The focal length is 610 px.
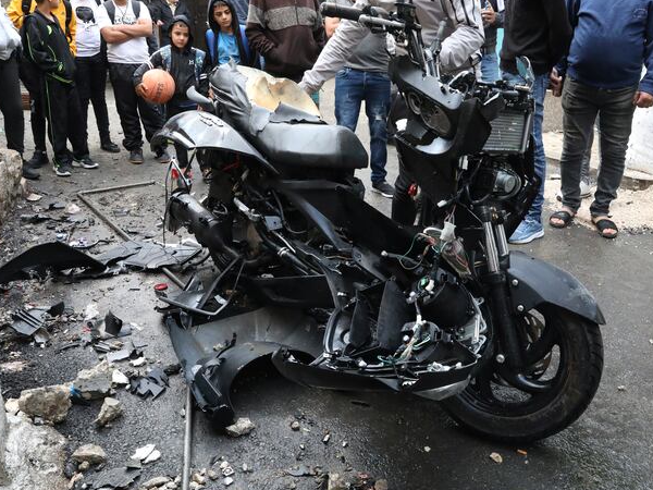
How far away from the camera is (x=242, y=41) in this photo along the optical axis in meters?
6.13

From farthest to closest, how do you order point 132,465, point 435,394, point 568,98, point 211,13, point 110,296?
point 211,13 → point 568,98 → point 110,296 → point 132,465 → point 435,394

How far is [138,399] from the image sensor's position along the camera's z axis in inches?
114

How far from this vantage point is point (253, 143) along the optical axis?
3.11 m

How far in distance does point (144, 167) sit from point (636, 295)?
5.13 meters

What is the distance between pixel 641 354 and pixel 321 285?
5.87 feet

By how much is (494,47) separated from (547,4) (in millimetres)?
1707

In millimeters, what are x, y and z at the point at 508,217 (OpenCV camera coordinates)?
(721, -110, 2393)

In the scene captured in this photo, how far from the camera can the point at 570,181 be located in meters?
5.07

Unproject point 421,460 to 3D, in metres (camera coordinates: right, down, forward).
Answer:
(0.39, 0.87, 2.48)

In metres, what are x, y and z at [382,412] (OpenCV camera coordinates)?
(0.25, 0.75, 2.78)

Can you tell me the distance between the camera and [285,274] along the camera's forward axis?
329 centimetres

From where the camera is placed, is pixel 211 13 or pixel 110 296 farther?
pixel 211 13

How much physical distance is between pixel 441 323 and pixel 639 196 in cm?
428

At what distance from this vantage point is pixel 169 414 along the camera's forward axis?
2.78 m

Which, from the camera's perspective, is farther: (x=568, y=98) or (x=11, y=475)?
(x=568, y=98)

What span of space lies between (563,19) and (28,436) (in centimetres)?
419

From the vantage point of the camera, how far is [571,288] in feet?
7.43

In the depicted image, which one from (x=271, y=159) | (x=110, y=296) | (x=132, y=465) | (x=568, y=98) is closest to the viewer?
(x=132, y=465)

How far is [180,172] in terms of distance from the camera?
382 centimetres

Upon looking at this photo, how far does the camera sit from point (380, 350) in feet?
7.57

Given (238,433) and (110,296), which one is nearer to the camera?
(238,433)

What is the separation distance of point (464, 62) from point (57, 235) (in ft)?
11.2
